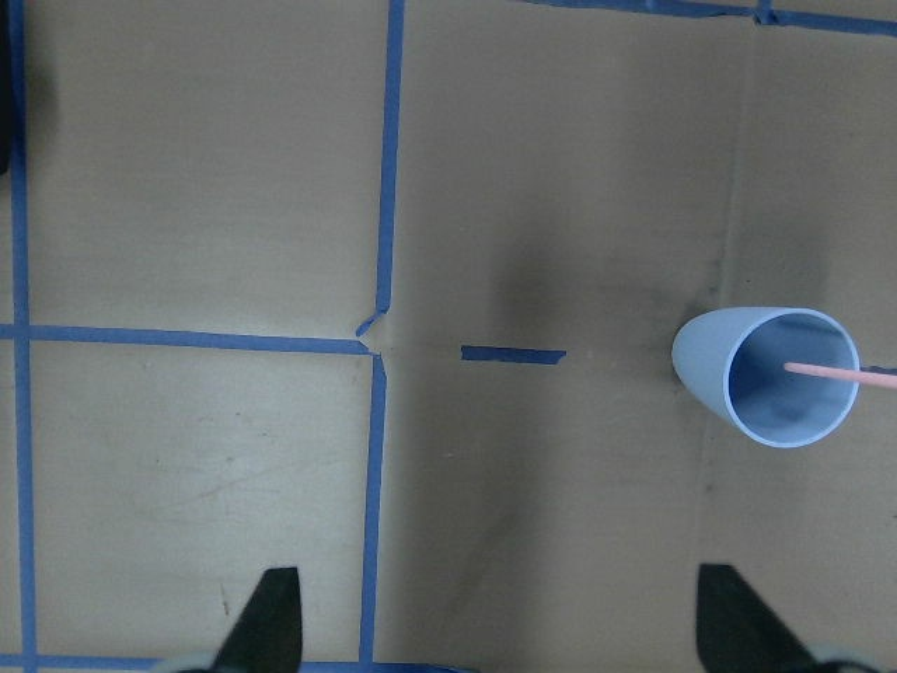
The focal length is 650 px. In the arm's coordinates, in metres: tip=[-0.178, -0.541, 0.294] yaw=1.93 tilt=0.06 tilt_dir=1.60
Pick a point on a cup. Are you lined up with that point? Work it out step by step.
Cup: pixel (730, 351)
Going straight down, the gripper lands at: (446, 368)
Offset right in the image ≈ 0.153 m
Offset up in the image ≈ 0.025 m
Image right, in the arm's axes = (cos(yaw), sin(yaw)) = (cos(1.93), sin(1.93)) = (-0.352, 0.936)
Image up, in the arm's axes = (-sin(yaw), cos(yaw)) = (-0.936, -0.352)
Move = offset right × image right + offset up × image up = 0.153 × (-0.352, 0.936) + 0.025 × (-0.936, -0.352) = (-0.077, 0.134) m
Goal = tip + move = (-0.178, -0.541) + (-0.077, 0.134) = (-0.255, -0.407) m
Distance to move = √((-0.077)² + 0.134²) = 0.155 m
Lined up (within 0.02 m)? 0.155 ≥ 0.02, so no
